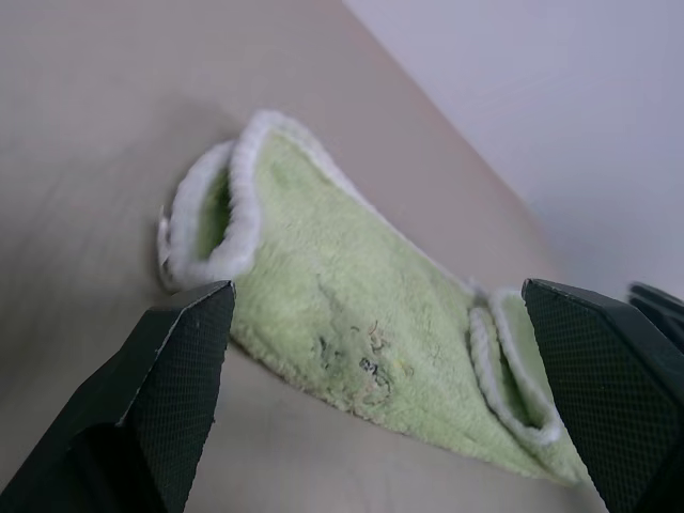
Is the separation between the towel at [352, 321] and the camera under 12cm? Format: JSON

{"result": false}

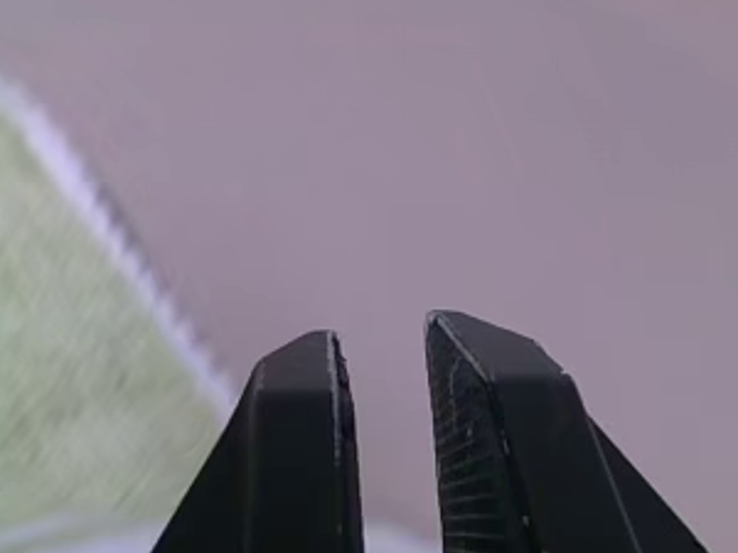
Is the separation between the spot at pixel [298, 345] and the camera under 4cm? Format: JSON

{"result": false}

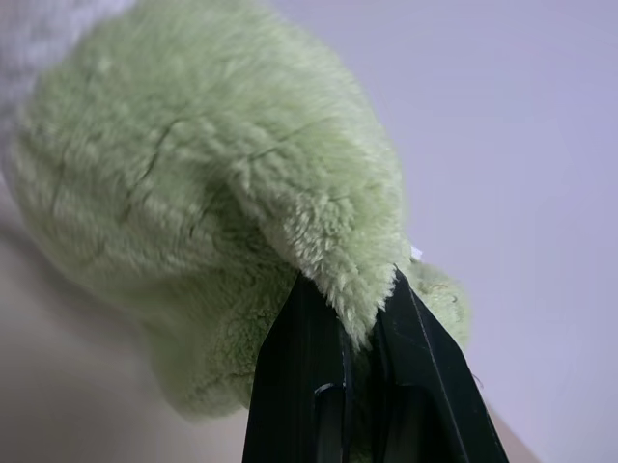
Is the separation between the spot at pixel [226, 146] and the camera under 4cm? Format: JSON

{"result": false}

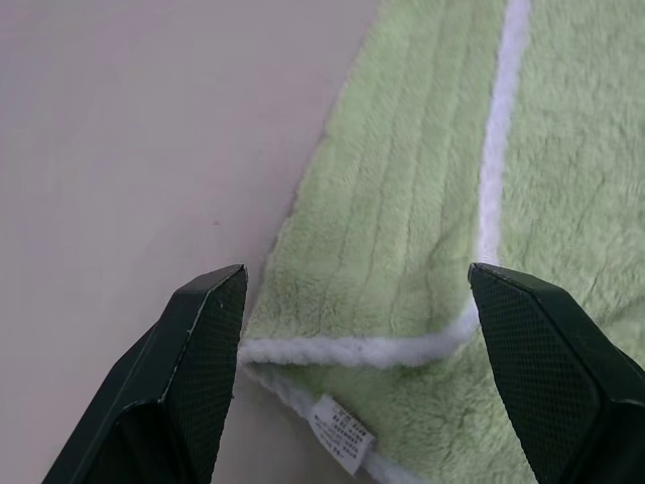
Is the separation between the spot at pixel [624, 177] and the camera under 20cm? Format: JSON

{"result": true}

